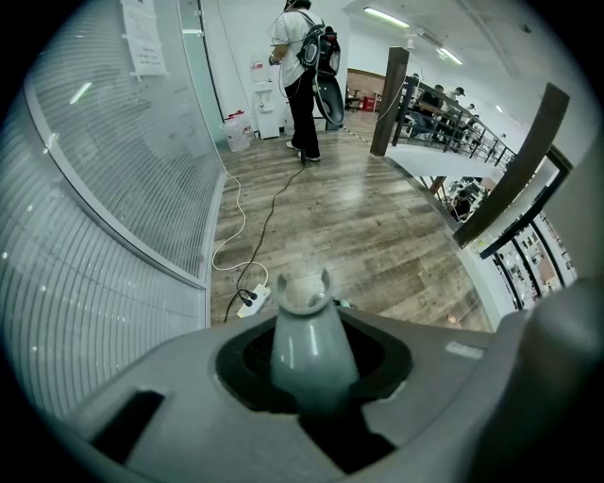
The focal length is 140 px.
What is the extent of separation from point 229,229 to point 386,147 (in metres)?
2.08

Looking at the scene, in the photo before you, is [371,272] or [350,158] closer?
[371,272]

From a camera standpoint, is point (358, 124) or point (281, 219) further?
point (358, 124)

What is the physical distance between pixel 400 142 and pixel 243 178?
2554 millimetres

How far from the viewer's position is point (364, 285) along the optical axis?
0.76 metres

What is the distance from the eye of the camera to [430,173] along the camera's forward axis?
2.07 m

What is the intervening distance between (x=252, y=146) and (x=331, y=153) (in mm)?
1255

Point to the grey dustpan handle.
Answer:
(305, 330)

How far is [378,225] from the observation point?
0.99 meters

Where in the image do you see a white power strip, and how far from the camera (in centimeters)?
[252, 298], 70.3 centimeters

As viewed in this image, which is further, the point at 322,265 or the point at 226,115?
the point at 226,115

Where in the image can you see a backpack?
(321,51)

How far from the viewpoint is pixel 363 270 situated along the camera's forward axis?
81.0cm

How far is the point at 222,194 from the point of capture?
1.28 metres

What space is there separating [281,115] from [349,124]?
5.556 feet

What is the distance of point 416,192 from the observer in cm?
122.0

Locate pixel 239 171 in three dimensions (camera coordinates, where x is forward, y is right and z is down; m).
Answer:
(1.513, -0.795, -0.814)

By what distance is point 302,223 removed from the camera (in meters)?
1.02

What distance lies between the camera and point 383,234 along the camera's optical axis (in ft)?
3.11

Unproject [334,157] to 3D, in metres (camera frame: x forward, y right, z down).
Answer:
(1.612, 0.356, -1.026)
